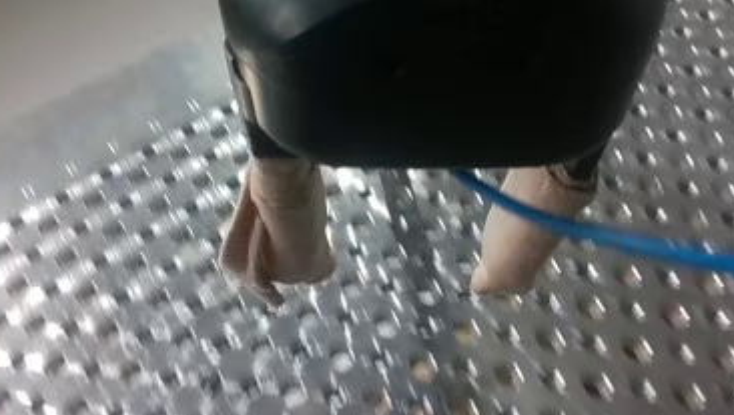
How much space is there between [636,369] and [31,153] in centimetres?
26.3

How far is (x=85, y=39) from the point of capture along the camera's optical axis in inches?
12.77

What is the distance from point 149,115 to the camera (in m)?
0.287

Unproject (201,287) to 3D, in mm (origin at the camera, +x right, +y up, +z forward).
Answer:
(-62, -30, 229)

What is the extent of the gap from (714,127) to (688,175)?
3.2 cm

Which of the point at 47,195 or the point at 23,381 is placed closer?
the point at 23,381

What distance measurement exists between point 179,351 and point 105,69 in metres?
0.166

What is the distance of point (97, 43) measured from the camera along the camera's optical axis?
0.322 m

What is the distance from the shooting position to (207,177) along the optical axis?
263mm

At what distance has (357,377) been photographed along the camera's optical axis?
20.4 cm

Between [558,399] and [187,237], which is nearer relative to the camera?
[558,399]

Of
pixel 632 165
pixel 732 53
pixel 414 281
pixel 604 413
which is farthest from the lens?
pixel 732 53

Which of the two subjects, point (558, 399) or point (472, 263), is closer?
point (558, 399)

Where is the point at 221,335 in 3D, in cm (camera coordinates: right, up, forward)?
(-5.2, -4.6, 21.7)

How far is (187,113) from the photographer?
287mm

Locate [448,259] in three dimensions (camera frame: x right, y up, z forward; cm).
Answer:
(3.1, -2.0, 23.0)

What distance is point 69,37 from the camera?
327mm

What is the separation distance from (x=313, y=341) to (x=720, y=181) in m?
0.174

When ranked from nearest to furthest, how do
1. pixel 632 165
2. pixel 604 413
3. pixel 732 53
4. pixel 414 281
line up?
pixel 604 413
pixel 414 281
pixel 632 165
pixel 732 53

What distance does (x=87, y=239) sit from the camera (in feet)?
0.807

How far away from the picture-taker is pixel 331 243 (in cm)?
23.6

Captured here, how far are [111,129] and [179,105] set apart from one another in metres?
0.032

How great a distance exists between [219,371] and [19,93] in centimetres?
18.8
